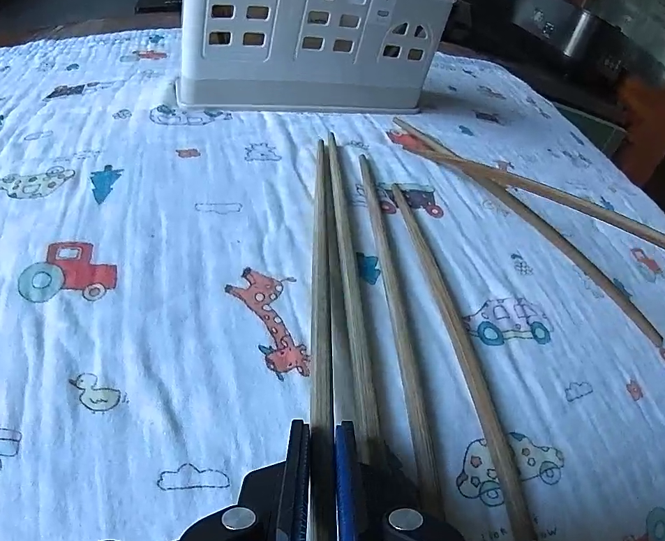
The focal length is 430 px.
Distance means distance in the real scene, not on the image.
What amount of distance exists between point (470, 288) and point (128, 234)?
16.0cm

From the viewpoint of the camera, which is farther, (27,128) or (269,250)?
(27,128)

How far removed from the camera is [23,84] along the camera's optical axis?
280mm

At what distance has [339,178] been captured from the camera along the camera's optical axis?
0.763 ft

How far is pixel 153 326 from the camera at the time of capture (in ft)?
0.487

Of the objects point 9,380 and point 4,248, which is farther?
point 4,248

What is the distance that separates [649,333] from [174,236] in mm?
274

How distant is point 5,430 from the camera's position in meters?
0.106

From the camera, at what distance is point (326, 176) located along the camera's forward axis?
235 millimetres

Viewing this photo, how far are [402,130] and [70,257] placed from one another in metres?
0.240

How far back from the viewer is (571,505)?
0.130m

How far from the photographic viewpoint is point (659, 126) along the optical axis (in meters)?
0.819

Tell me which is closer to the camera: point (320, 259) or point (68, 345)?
point (68, 345)

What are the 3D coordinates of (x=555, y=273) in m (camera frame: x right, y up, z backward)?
(0.129, 0.001, -0.227)

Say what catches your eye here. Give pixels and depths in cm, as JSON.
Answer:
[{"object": "desk", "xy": [39, 363], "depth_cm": 12.6}, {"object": "holder", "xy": [311, 41], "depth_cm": 26.2}]

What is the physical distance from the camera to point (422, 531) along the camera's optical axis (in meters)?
0.069

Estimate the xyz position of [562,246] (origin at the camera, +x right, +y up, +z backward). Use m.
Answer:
(0.144, 0.019, -0.245)
